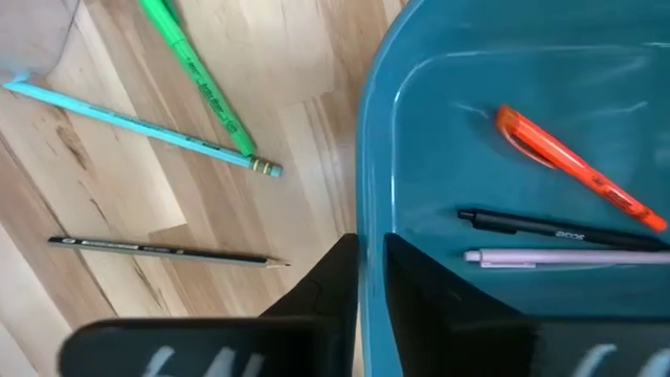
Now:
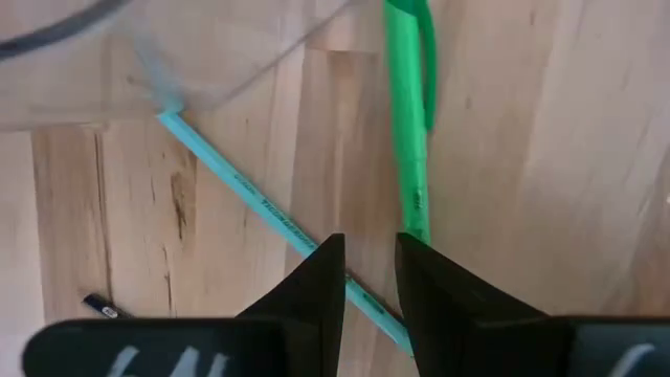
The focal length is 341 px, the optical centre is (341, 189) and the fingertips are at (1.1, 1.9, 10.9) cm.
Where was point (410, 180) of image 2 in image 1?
[181, 55]
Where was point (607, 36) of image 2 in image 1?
out of view
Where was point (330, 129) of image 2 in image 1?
[129, 50]
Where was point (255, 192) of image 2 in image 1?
[108, 112]
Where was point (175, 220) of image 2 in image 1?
[75, 159]
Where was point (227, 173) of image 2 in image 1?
[83, 107]
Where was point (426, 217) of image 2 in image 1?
[206, 75]
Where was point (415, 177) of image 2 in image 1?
[182, 52]
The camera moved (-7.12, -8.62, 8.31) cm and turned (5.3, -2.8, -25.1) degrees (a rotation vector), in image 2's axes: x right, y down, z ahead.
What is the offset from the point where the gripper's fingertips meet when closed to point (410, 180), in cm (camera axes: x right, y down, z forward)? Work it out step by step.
In image 1: (181, 55)
Lens distortion: small
Corrected for the turn = (181, 55) rotated by (-5.3, 2.8, 25.1) degrees = (267, 43)
Shift in x = 267 - 410 = -143 px
Pixels from centre = 267 - 341 = -74 px
Depth = (focal length * move right - pixels from centre * move ahead) / shift = (341 * (-7.12) - (-74) * 8.31) / (-143) = (-2427.92 - (-614.94)) / (-143) = -1812.98 / (-143) = 12.7 cm
Right of the camera = (x - centre x) * depth / focal length = (410 - 341) * 12.7 / 341 = 2.6 cm
Down from the camera = (y - centre y) * depth / focal length = (180 - 189) * 12.7 / 341 = -0.3 cm
Offset = (right, down, depth) - fingertips = (2.6, -0.3, 12.7) - (1.1, 1.9, 10.9) = (1.5, -2.2, 1.8) cm
If I closed now, would that point be between the fingertips? no
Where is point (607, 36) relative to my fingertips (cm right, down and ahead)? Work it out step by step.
In image 1: out of view, so can't triangulate
Estimated depth: about 11.5 cm
Right of the camera = (x - centre x) * depth / focal length = (607 - 341) * 11.5 / 341 = 9.0 cm
Down from the camera = (y - centre y) * depth / focal length = (36 - 189) * 11.5 / 341 = -5.2 cm
Offset = (right, down, depth) - fingertips = (9.0, -5.2, 11.5) - (1.1, 1.9, 10.9) = (7.9, -7.1, 0.6) cm
If I closed now, would that point be between the fingertips? no
